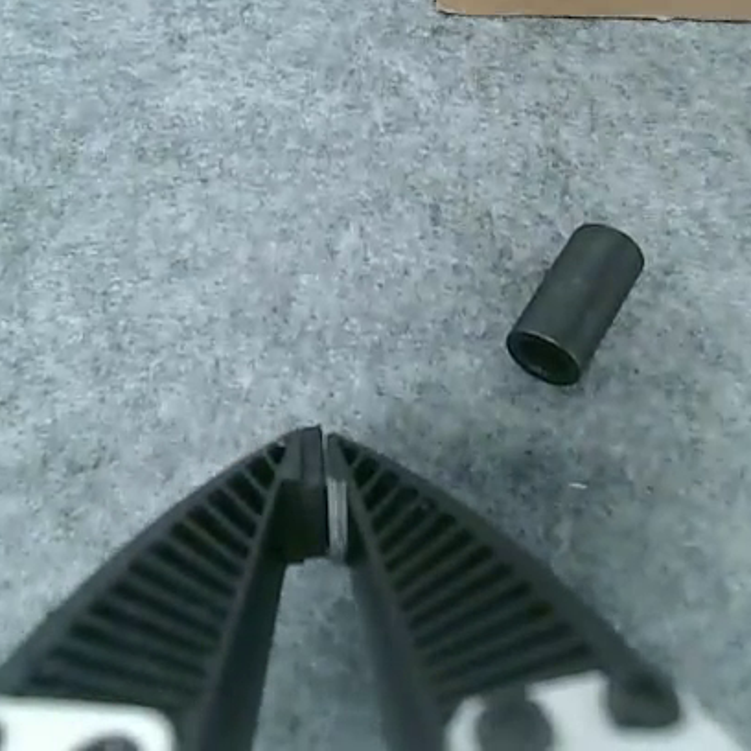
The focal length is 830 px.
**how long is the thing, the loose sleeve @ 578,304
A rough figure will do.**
4cm

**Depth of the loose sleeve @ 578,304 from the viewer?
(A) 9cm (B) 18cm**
B

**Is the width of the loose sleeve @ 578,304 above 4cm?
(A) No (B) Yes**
A

